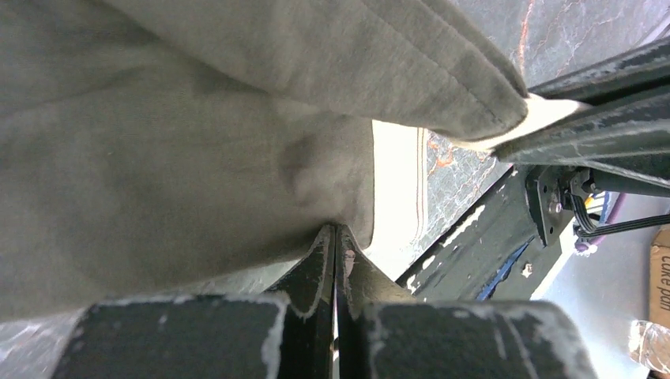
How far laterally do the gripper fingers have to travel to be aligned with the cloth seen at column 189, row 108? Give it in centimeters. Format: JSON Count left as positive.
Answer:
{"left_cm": 4.7}
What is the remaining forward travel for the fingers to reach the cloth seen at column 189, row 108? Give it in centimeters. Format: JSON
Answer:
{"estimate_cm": 1.1}
